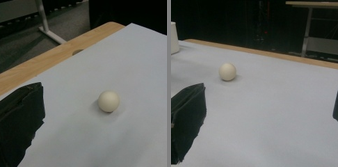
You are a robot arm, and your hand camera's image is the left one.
Operator: Would you mind estimating how wide the ball at x=108, y=101 is in centimeters?
Robot: Around 4.0 centimeters.
Operator: What's the depth to the ball at x=108, y=101 in centimeters?
Robot: Around 26.2 centimeters.
